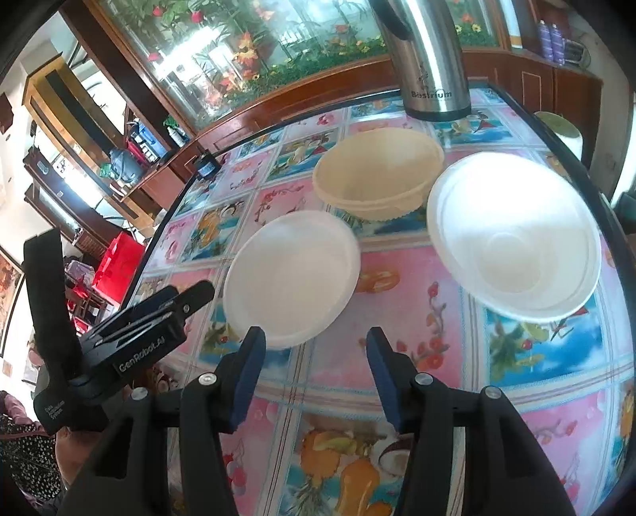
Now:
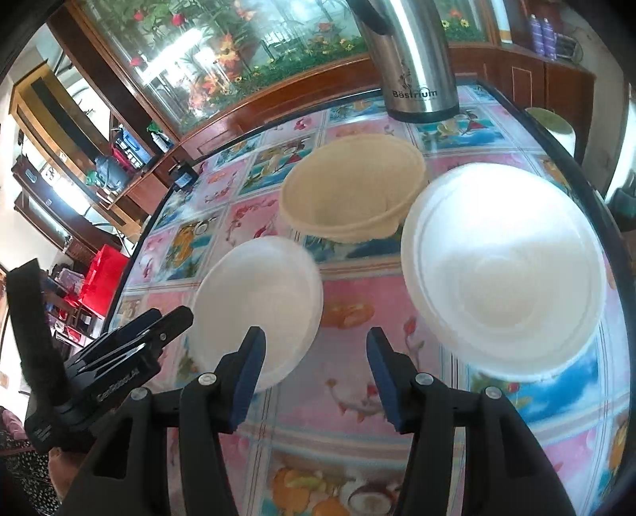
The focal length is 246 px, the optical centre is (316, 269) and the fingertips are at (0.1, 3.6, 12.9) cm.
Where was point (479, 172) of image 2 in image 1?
[490, 159]
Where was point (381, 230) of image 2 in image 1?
[407, 205]
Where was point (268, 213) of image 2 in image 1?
[297, 197]
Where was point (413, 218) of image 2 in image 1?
[434, 197]
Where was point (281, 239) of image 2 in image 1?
[317, 212]
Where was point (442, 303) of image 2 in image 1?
[459, 272]
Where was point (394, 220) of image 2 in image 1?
[417, 197]
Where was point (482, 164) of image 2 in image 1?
[492, 153]
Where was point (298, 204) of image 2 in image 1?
[330, 182]
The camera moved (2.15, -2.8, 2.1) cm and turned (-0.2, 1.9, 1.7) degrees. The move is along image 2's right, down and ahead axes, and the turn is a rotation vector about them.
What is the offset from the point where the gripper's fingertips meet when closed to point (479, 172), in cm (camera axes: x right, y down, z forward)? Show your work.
Match in image 1: (490, 159)
Lens distortion: too large to triangulate
Depth ≈ 14.2 cm
Right of the camera ≈ 12.1 cm
Down from the camera ≈ -7.2 cm
From the fingertips = (right, down, depth) − fingertips = (12.1, -7.2, 14.2) − (0.1, 3.6, 12.9) = (12.0, -10.8, 1.3) cm
Between the fingers? no
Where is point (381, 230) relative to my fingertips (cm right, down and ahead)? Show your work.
Match in image 1: (407, 205)
Lens distortion: too large to triangulate
Depth ≈ 17.1 cm
Right of the camera ≈ 4.7 cm
Down from the camera ≈ -2.8 cm
From the fingertips = (right, down, depth) − fingertips = (4.7, -2.8, 17.1) − (0.1, 3.6, 12.9) = (4.6, -6.4, 4.2) cm
Between the fingers? no
